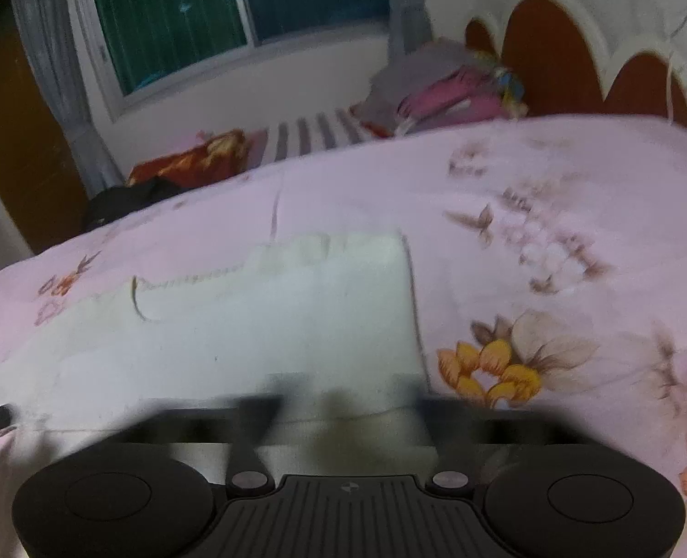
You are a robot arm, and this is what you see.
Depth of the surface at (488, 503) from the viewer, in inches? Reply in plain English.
The photo places the surface at (488, 503) at a depth of 2 inches.
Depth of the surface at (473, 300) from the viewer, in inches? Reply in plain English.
The photo places the surface at (473, 300) at a depth of 10 inches.
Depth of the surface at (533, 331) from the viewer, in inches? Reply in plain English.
The photo places the surface at (533, 331) at a depth of 9 inches.
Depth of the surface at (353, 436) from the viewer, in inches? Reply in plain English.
The photo places the surface at (353, 436) at a depth of 7 inches.
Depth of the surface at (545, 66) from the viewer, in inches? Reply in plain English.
The photo places the surface at (545, 66) at a depth of 39 inches.
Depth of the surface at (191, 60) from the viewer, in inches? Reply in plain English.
The photo places the surface at (191, 60) at a depth of 60 inches.
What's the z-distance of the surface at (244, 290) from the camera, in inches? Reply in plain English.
The distance between the lens and the surface at (244, 290) is 11 inches.
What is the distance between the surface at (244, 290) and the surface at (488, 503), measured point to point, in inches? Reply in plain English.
The surface at (244, 290) and the surface at (488, 503) are 11 inches apart.
